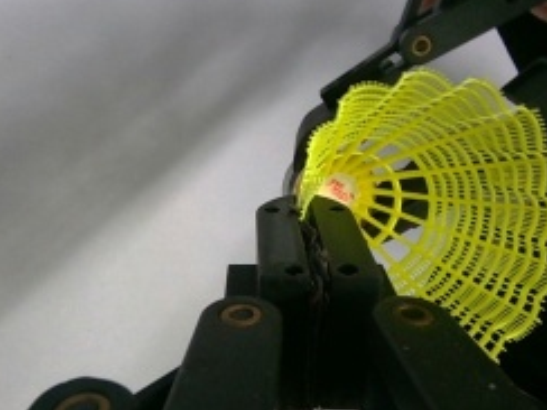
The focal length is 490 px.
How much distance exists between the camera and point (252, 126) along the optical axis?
0.279 m

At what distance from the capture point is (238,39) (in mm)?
283

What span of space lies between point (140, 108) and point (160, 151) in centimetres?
2.3

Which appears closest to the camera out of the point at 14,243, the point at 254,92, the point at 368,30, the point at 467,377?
the point at 467,377

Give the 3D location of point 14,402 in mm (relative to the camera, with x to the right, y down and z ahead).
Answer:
(-103, 78, 185)

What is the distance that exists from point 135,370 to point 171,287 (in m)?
0.041

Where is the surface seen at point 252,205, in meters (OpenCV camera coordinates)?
(-0.012, 0.000, 0.271)

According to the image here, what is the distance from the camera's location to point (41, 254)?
7.87 inches

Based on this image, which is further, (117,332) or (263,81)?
(263,81)

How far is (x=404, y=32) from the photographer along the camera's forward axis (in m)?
0.137

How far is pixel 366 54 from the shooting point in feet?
1.155

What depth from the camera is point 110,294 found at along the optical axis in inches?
8.47

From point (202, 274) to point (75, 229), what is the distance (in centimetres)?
6.7

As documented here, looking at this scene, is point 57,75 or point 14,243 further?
point 57,75

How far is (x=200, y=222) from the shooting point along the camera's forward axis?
0.815ft

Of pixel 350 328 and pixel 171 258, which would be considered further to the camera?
pixel 171 258

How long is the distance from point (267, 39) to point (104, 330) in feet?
0.627

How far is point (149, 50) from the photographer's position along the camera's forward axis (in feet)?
0.807

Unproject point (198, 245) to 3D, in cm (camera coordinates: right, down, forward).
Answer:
(-3.8, 2.1, 24.6)

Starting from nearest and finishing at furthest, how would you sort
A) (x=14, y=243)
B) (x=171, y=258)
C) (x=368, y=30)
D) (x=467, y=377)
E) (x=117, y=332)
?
(x=467, y=377) → (x=14, y=243) → (x=117, y=332) → (x=171, y=258) → (x=368, y=30)

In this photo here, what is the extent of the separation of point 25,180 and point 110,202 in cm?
3.7

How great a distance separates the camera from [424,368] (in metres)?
0.063
